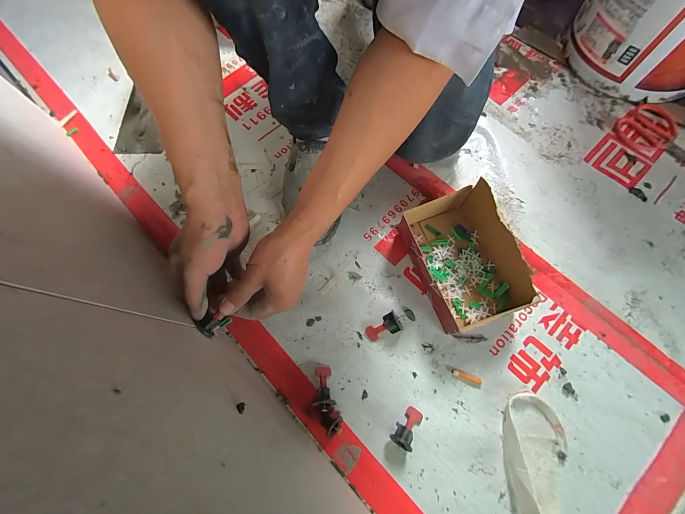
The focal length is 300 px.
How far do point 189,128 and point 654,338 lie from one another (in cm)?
69.0

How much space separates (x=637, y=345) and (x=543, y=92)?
0.496m

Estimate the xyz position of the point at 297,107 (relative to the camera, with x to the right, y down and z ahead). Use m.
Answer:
(-0.058, -0.192, 0.382)

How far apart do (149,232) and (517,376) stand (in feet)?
2.093

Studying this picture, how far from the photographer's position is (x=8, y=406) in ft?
0.391

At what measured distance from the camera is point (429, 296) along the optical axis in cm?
46.6

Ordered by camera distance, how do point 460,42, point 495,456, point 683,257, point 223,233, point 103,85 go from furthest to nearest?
point 103,85, point 683,257, point 495,456, point 223,233, point 460,42

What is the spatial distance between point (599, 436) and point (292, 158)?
1.953ft

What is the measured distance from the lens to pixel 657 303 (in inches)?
18.26

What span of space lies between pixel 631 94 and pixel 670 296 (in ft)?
1.353

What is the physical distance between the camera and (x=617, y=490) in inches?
15.08

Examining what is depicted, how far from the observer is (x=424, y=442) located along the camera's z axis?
405mm

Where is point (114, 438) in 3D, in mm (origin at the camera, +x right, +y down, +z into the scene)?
(-114, 90, 148)

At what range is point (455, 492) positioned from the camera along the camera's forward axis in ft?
1.257

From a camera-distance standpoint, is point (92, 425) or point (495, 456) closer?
point (92, 425)

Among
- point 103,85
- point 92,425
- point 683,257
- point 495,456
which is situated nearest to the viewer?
point 92,425

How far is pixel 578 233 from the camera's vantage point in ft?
1.651

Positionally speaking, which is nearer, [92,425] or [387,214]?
[92,425]

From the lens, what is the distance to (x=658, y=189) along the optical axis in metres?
0.531

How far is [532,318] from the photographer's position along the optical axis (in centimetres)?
45.9

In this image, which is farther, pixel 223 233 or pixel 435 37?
pixel 223 233

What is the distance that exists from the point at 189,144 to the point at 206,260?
12.7 cm

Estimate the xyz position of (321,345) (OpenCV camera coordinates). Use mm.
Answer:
(-32, 134, 450)
